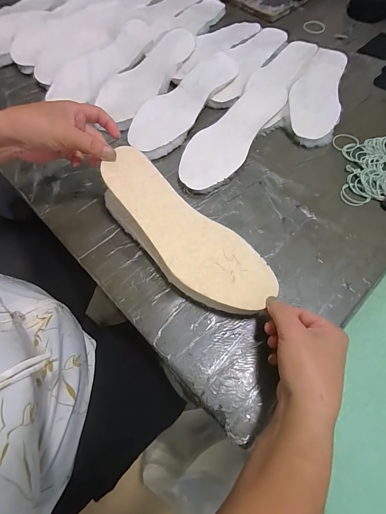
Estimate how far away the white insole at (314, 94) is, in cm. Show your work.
Edges: (322, 48), (310, 140)
Physical size ≈ 17.0 cm
Apparent size = √((322 − 310)² + (140 − 48)²) = 93 px
Focal length ≈ 280 px
Distance = focal length × physical size / apparent size = 280 × 17.0 / 93 = 51.2 cm
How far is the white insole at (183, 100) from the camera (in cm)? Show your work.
Edges: (128, 143), (236, 64)
Physical size ≈ 23.6 cm
Apparent size = √((236 − 128)² + (143 − 64)²) = 134 px
Distance = focal length × physical size / apparent size = 280 × 23.6 / 134 = 49.3 cm
